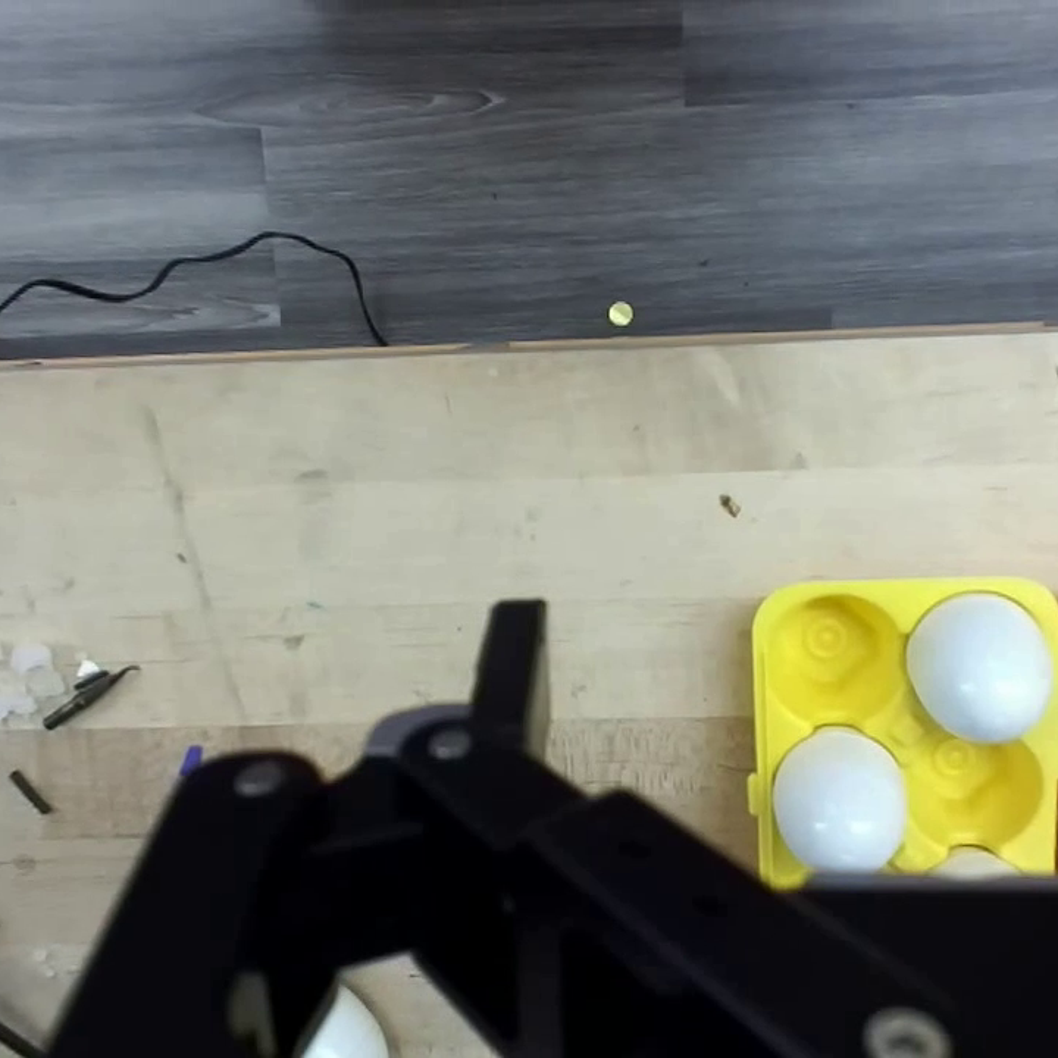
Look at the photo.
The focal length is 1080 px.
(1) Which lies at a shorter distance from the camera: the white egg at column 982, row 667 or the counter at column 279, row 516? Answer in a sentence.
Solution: Of the white egg at column 982, row 667 and the counter at column 279, row 516, the lower depth value goes to the white egg.
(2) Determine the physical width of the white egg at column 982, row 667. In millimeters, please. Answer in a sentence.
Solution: A grasp on the white egg at column 982, row 667 requires a jaw opening of about 45 millimeters.
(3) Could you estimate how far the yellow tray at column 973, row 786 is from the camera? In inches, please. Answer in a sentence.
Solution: The z-distance from the camera to the yellow tray at column 973, row 786 is 15.0 inches.
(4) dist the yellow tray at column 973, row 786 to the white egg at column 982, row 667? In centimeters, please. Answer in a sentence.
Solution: The 3D distance between the yellow tray at column 973, row 786 and the white egg at column 982, row 667 comes to 6.5 centimeters.
